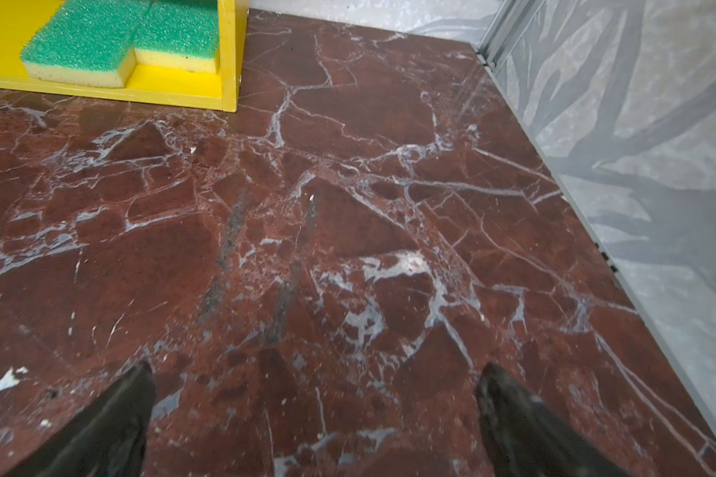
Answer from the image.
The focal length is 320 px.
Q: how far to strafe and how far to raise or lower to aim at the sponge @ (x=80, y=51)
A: left: 18.9 cm / up: 6.8 cm
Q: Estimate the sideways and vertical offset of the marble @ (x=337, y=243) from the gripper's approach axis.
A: right: 1.7 cm / down: 4.8 cm
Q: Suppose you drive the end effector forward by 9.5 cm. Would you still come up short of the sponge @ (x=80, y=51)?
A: yes
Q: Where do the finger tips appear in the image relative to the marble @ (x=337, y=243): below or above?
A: below
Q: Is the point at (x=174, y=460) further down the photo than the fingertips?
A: yes
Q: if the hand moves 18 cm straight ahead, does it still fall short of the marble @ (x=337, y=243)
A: no
